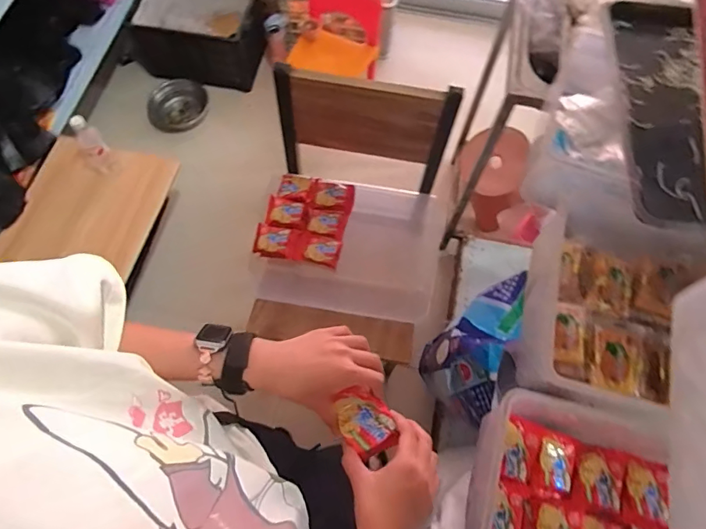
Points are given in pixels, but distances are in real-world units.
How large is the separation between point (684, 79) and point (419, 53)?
138.5 centimetres

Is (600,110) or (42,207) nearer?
(600,110)

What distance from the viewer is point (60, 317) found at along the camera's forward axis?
0.390 metres

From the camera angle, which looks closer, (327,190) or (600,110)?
(600,110)

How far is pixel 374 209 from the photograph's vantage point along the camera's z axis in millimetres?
1208

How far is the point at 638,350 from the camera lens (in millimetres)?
626

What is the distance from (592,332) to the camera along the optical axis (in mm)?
641

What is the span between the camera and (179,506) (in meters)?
0.321

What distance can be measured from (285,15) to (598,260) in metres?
1.510

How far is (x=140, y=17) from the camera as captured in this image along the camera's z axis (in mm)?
1676

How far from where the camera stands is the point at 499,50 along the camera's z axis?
4.533 feet

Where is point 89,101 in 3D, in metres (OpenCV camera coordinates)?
(-0.875, -0.544, 1.529)

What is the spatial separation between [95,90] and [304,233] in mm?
1079

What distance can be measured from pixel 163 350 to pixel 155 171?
110.5 centimetres

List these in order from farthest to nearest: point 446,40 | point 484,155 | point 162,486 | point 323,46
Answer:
point 446,40
point 323,46
point 484,155
point 162,486

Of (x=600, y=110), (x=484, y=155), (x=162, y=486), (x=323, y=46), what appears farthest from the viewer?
(x=323, y=46)

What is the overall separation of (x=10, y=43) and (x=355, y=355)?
1533 millimetres

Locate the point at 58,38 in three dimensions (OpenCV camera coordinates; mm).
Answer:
(-927, -712, 1446)

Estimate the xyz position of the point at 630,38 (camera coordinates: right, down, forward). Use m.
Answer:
(0.463, -0.377, 0.767)

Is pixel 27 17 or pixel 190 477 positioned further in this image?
pixel 27 17

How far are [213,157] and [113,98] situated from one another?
40.9cm

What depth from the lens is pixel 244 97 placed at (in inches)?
72.29

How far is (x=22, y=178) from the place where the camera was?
1351 millimetres
